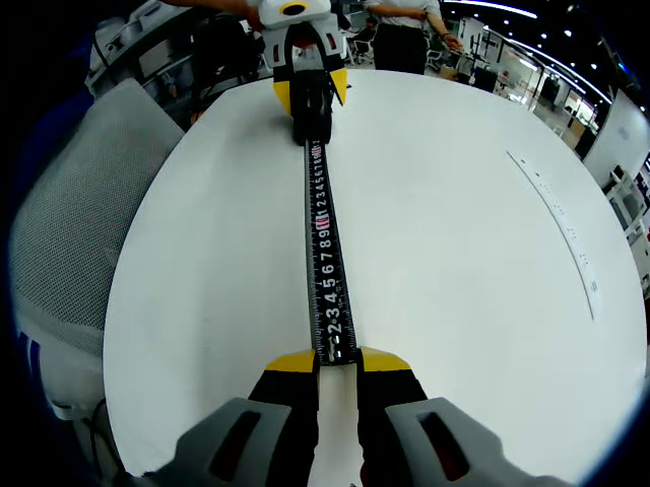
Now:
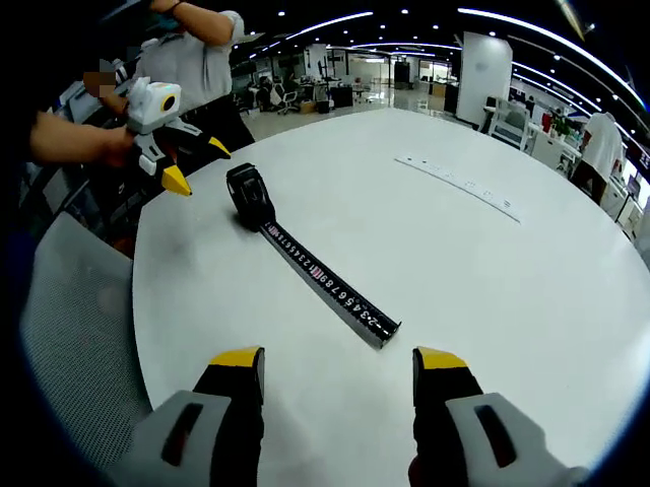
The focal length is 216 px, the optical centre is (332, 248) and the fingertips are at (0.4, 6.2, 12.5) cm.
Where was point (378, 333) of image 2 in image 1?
[328, 349]
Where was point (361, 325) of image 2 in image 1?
[317, 323]
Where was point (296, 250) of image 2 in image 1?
[321, 182]
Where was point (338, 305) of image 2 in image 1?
[312, 278]
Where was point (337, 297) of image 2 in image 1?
[320, 268]
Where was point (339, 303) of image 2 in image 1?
[315, 277]
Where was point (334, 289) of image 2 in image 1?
[325, 255]
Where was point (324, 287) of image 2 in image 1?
[316, 244]
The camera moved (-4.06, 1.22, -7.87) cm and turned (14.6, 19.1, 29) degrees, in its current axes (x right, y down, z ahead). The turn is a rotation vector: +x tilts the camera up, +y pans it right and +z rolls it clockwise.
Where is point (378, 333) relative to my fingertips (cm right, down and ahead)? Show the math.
Same point in image 1: (328, 349)
Lens distortion: small
Without the rotation = (328, 349) rotated by (-14.6, -19.1, -29) degrees = (326, 434)
Shift in y = 434 − 333 = 101 px
Pixels from centre = 434 − 248 = 186 px
Depth = (focal length × move down − pixels from centre × move ahead) ÷ shift = (216 × 1.22 − 186 × (-7.87)) ÷ 101 = (263.52 − (-1463.82)) ÷ 101 = 1727.34 ÷ 101 = 17.1 cm
Right of the camera ≈ 3.9 cm
Down from the camera ≈ 7.2 cm
Offset = (right, down, depth) − fingertips = (3.9, 7.2, 17.1) − (0.4, 6.2, 12.5) = (3.5, 1.0, 4.6) cm
Between the fingers? no
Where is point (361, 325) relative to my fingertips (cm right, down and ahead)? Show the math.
Same point in image 1: (317, 323)
Lens distortion: small
Without the rotation = (317, 323) rotated by (-14.6, -19.1, -29) degrees = (299, 414)
Shift in y = 414 − 325 = 89 px
Pixels from centre = 414 − 248 = 166 px
Depth = (focal length × move down − pixels from centre × move ahead) ÷ shift = (216 × 1.22 − 166 × (-7.87)) ÷ 89 = (263.52 − (-1306.42)) ÷ 89 = 1569.94 ÷ 89 = 17.6 cm
Right of the camera ≈ 2.4 cm
Down from the camera ≈ 6.6 cm
Offset = (right, down, depth) − fingertips = (2.4, 6.6, 17.6) − (0.4, 6.2, 12.5) = (2.0, 0.4, 5.1) cm
Between the fingers? no
